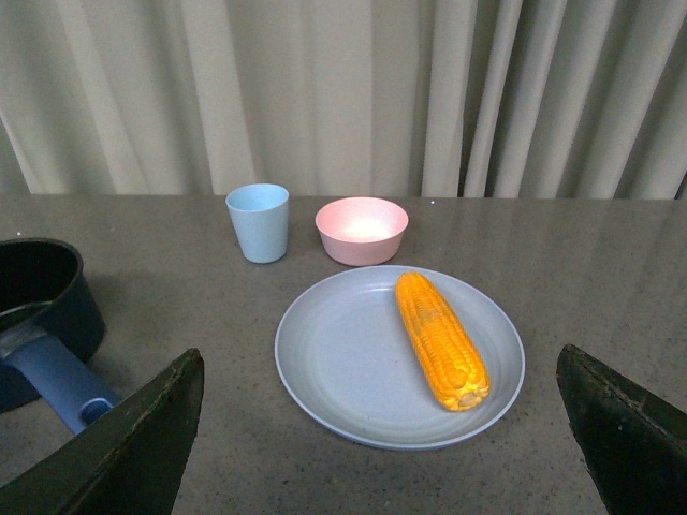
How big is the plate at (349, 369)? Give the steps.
Actual span ≈ 22.0 cm
Opposite edges: (275, 357), (524, 357)
Span in the image = 524 - 275 = 249 px
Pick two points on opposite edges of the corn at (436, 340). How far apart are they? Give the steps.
Actual span ≈ 4.5 cm
Opposite edges: (416, 350), (463, 329)
Span in the image = √((463 - 416)² + (350 - 329)²) = 51 px
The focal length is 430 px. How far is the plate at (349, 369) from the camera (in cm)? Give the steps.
Distance from the camera = focal length × actual span / span in the image = 430 × 22.0 / 249 = 38.0 cm
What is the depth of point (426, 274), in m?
0.480
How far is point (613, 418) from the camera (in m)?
0.081
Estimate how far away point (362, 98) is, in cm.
62.3
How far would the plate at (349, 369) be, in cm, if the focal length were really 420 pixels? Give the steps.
Distance from the camera = focal length × actual span / span in the image = 420 × 22.0 / 249 = 37.1 cm
